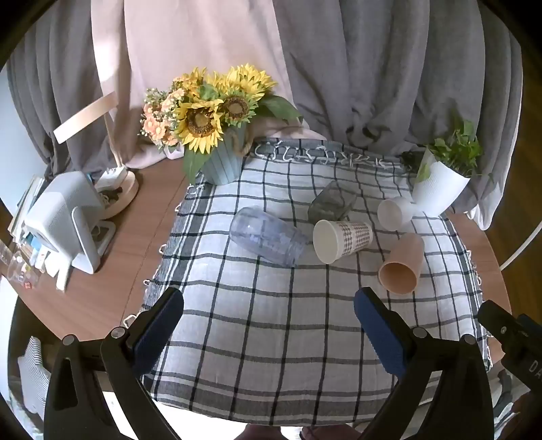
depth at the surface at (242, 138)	42 cm.
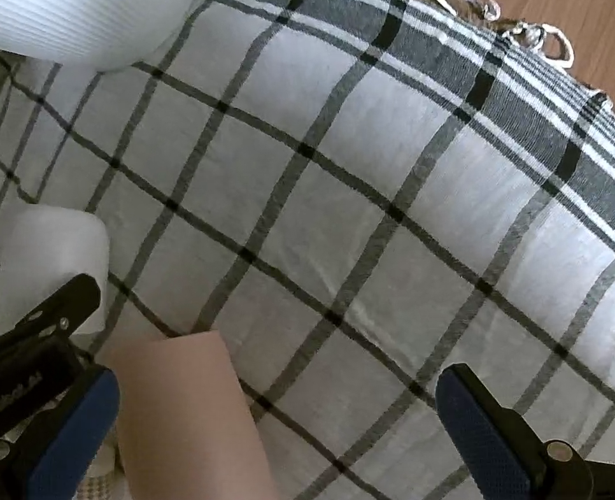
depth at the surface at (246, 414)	17 cm.
